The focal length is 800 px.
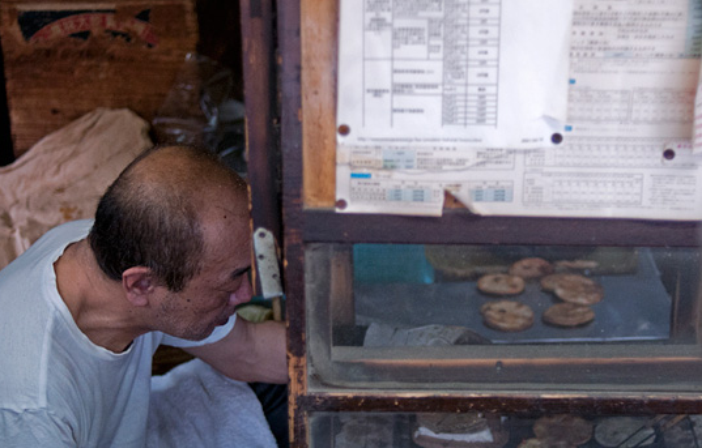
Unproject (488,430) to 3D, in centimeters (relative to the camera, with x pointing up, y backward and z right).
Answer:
(-31, -120, 21)

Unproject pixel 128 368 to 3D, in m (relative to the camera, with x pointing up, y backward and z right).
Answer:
(-0.33, -1.84, -0.51)

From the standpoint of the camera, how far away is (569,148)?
1.02 m

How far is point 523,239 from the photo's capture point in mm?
1047

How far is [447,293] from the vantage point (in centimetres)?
128

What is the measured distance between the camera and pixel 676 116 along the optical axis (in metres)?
1.01

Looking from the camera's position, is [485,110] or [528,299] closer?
[485,110]

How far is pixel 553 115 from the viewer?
1009 mm

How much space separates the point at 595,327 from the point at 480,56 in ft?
1.67

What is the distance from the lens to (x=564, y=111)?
101cm

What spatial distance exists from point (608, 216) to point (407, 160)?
0.89 ft

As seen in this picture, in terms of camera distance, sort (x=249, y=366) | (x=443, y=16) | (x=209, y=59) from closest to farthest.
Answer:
(x=443, y=16) < (x=249, y=366) < (x=209, y=59)

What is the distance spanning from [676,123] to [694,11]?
0.14 m

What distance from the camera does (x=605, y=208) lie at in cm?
103

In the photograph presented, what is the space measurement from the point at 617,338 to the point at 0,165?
8.28 ft

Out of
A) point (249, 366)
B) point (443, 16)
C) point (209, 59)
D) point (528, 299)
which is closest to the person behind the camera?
point (443, 16)

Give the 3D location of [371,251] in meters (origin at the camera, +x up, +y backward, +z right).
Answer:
(-0.04, -1.14, 0.03)

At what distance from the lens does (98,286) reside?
1.64 meters

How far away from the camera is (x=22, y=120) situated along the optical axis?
2909 mm

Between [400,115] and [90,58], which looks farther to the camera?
[90,58]

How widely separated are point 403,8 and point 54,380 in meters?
1.01

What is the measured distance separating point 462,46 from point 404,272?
397 mm

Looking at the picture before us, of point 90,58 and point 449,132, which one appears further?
point 90,58
